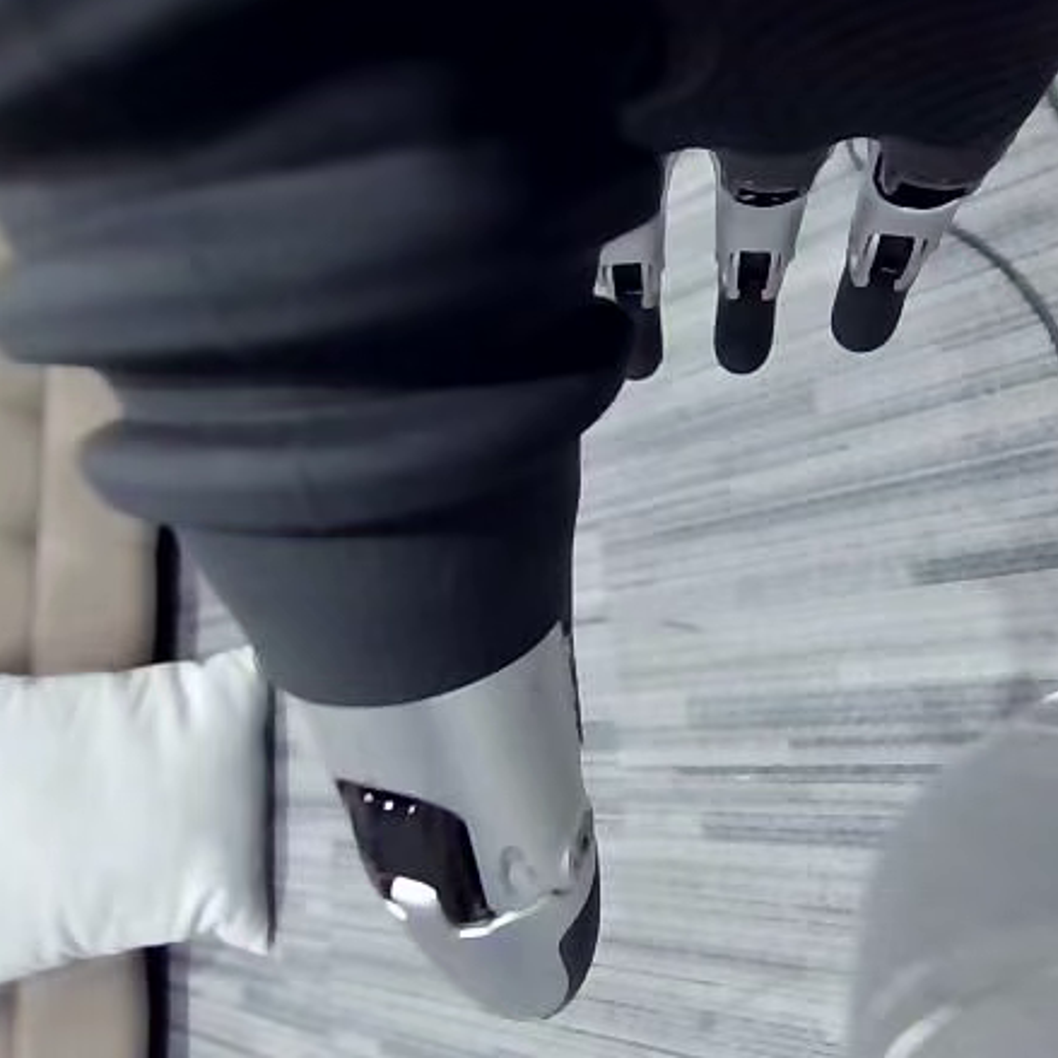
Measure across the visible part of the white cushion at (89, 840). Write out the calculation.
Physical span ≈ 35.1 cm
Endpoints: (80, 674), (96, 956)
Apparent span = sqrt((96 - 80)^2 + (956 - 674)^2) = 282 px
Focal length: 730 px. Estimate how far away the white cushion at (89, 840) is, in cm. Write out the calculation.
Distance = focal length * physical span / apparent span = 730 * 35.1 / 282 = 90.9 cm
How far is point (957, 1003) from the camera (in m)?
0.141
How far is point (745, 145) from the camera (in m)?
0.077
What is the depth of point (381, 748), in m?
0.067
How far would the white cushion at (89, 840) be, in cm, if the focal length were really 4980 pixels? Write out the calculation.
Distance = focal length * physical span / apparent span = 4980 * 35.1 / 282 = 619.9 cm
